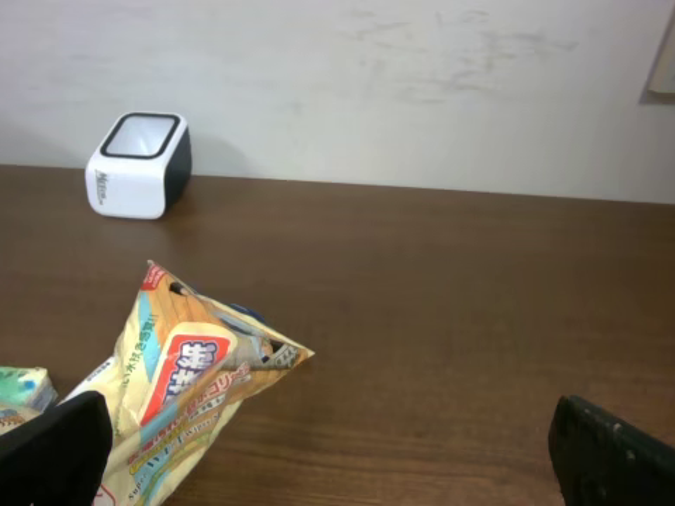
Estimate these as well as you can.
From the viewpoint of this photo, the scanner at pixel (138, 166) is 48.3 centimetres away.
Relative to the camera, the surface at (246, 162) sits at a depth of 61.5 centimetres.
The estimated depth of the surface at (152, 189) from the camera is 48.6 centimetres.
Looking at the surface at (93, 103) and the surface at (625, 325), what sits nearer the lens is the surface at (625, 325).
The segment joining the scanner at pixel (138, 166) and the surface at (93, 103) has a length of 17.9 centimetres.
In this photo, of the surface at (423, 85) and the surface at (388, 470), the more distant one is the surface at (423, 85).
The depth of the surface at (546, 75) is 53.9 centimetres.
